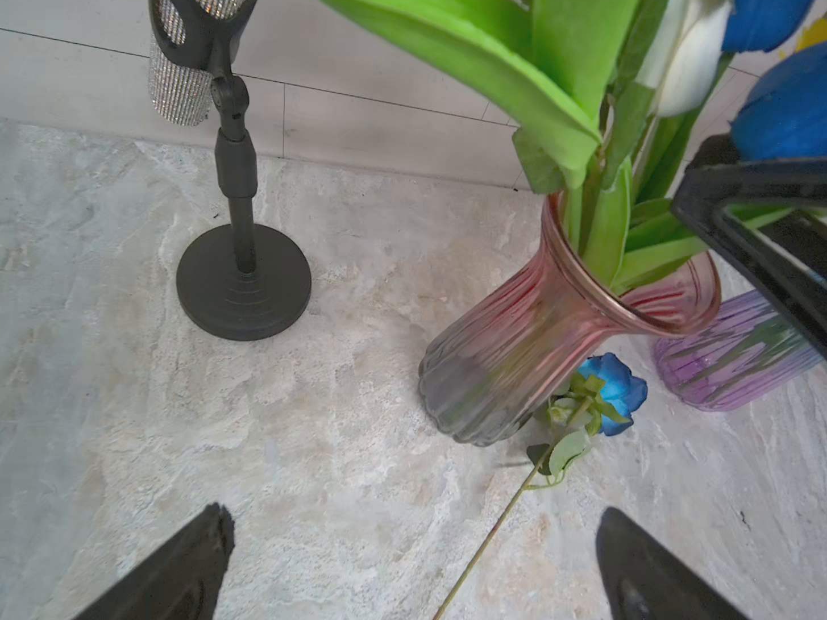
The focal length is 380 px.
Prompt: Would moving the gripper 370mm in its pointing direction leave it still before the black microphone stand at <241, 277>? Yes or no?
Response: No.

Prompt: Where does the blue rose at <613, 390> sit laterally compared with the fingertips (millimetres)?
Response: 184mm to the right.

Prompt: Relative to my fingertips, how far to the side is the black microphone stand at <241, 277> (millimetres)?
Response: 152mm to the left.

Prompt: How far ahead of the fingertips is the blue rose at <613, 390>, measured along the gripper's pointing direction (millimetres)?
Response: About 217mm.

